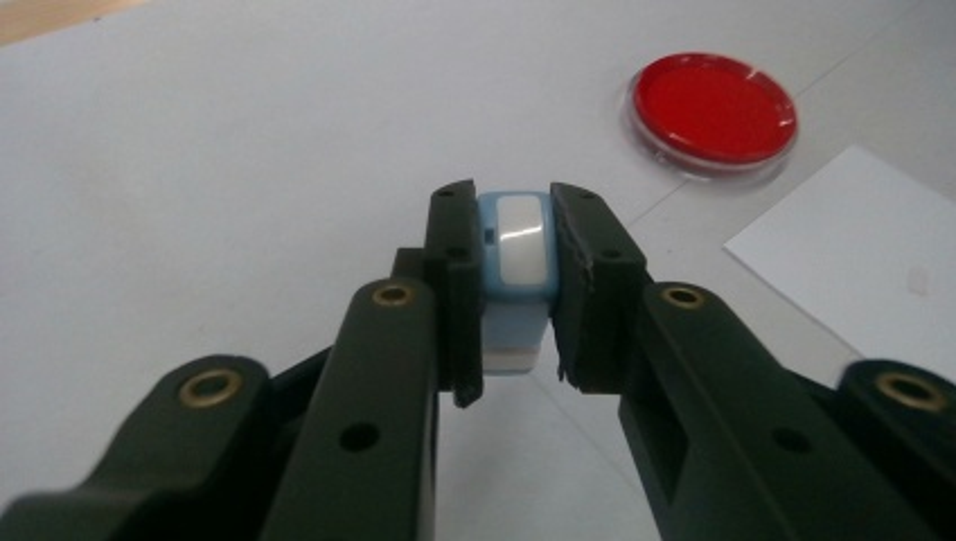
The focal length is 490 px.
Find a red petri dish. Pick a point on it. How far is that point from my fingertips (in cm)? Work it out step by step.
Where the fingertips would meet: at (499, 249), depth: about 10.8 cm
Red petri dish: at (715, 111), depth: about 23.1 cm
Forward = object depth - fingertip depth = 23.1 - 10.8 = 12.3 cm
Right of the fingertips: about 10.8 cm
Down from the fingertips: about -7.1 cm
Straight-line distance = sqrt(forward^2 + right^2 + down^2) = sqrt(12.3^2 + 10.8^2 + (-7.1)^2) = 17.8 cm
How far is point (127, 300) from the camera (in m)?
0.183
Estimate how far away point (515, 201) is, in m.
0.109
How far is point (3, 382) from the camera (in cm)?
16.4
